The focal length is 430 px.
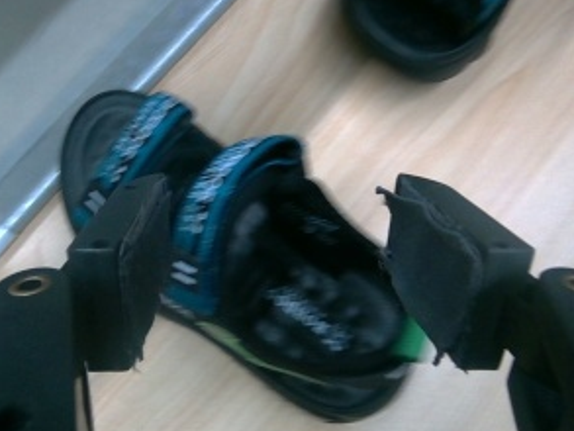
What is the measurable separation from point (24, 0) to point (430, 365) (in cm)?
30.4

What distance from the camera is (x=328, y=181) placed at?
0.740ft

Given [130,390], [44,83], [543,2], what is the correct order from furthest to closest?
[543,2] > [44,83] > [130,390]

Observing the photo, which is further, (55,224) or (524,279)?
(55,224)

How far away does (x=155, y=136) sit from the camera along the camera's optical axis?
163 mm

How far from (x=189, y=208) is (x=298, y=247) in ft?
0.13

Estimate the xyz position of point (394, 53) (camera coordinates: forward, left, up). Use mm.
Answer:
(205, -50, 76)

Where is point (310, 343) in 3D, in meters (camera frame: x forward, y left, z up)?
(0.143, -0.008, -0.043)

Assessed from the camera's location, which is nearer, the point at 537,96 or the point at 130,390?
the point at 130,390

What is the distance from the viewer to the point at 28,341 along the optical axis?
0.194ft

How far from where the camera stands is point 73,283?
0.243 feet

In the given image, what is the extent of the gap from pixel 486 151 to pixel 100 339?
0.712 ft

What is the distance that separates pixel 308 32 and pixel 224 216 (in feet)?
0.50

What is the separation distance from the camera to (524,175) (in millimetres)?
231

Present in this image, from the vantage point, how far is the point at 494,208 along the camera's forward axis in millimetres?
226

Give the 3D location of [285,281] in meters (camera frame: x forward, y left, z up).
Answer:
(0.148, 0.001, -0.023)

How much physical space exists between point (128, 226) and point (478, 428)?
0.19 m

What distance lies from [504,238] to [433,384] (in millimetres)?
146

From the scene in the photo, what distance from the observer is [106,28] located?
0.24m

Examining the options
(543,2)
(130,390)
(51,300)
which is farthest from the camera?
(543,2)

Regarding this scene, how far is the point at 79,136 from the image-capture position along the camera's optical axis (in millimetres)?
196

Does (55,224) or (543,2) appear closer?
(55,224)

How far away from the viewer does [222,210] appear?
0.459 feet
